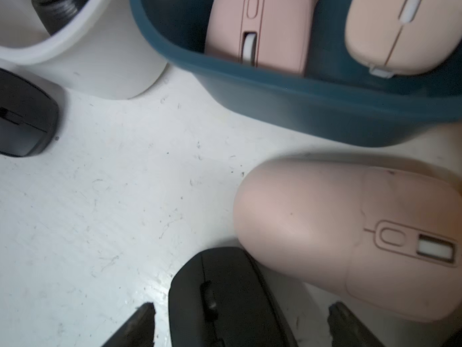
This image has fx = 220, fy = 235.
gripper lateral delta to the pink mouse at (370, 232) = Right: 1.9 inches.
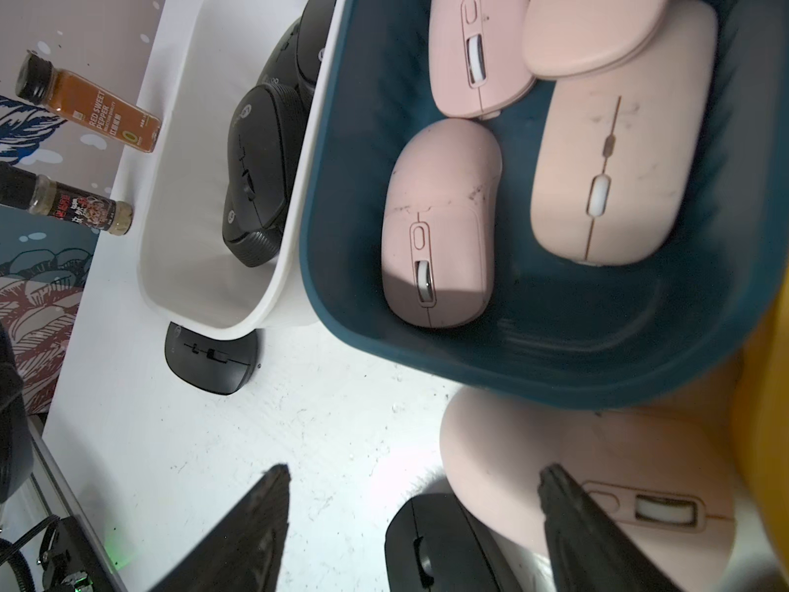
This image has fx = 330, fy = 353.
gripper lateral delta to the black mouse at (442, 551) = Right: 0.5 inches.
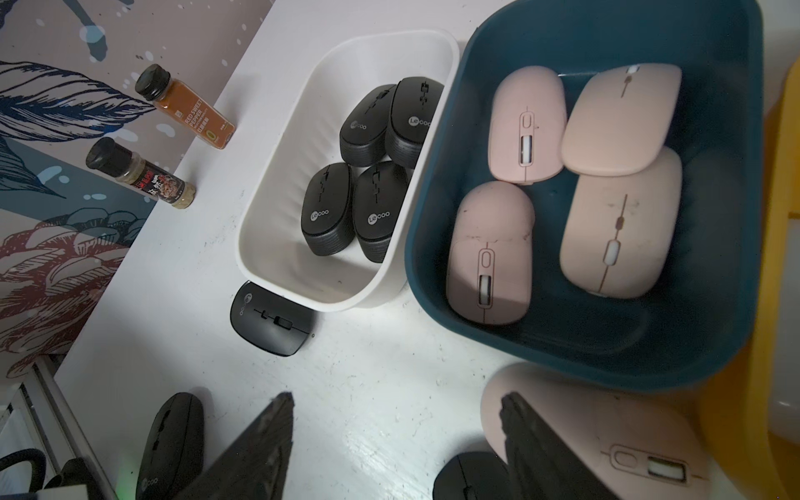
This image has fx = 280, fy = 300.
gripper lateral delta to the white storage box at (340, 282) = Left: 2.3 inches.
